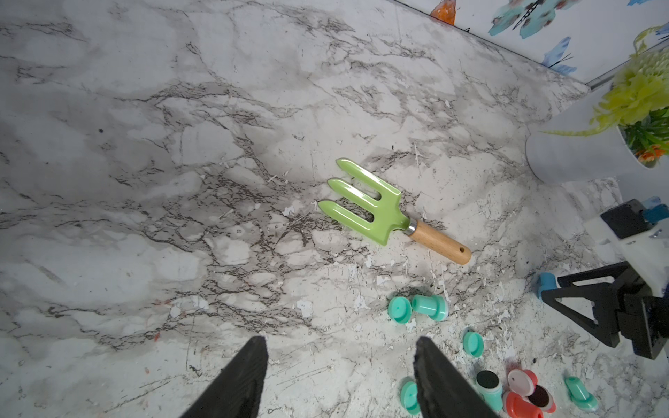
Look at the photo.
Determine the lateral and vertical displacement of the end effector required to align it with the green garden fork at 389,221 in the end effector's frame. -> right: 6.0 cm, down: 4.4 cm
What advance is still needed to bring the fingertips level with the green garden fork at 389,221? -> approximately 17.8 cm
